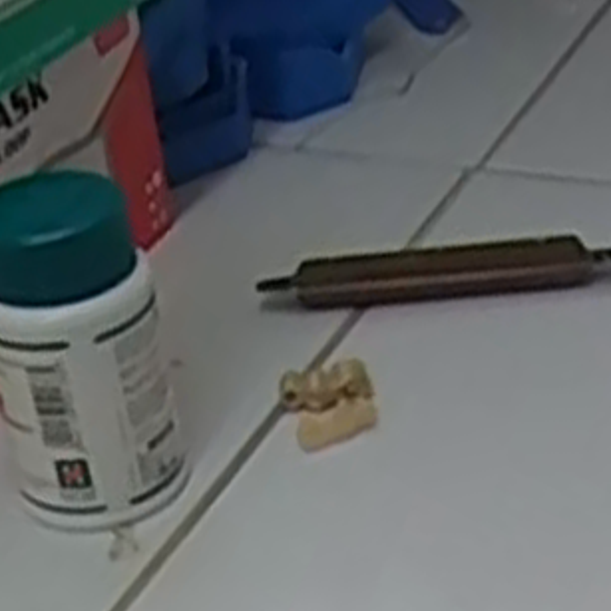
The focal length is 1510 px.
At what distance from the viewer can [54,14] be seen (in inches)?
17.05

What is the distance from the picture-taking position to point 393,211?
560 millimetres

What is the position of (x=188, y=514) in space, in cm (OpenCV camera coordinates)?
(-3.1, 5.5, 39.4)

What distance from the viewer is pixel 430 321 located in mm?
473

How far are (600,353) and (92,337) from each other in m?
0.174

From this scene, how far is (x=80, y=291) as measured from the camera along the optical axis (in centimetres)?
36.1

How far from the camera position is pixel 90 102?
47.5 centimetres

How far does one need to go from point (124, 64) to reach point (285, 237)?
3.79 inches

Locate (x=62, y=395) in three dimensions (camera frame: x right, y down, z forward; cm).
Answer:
(-5.8, 2.2, 36.7)

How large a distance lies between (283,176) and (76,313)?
223 millimetres

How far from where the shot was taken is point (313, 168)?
0.573m

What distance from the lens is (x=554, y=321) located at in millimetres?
459

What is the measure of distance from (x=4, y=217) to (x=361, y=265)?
0.457 feet

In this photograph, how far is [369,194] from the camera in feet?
1.847

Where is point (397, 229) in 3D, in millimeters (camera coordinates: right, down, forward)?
(34, -28, 557)

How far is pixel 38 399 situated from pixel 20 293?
0.027 metres

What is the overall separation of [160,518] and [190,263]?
0.157 meters

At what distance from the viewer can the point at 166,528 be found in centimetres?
39.1
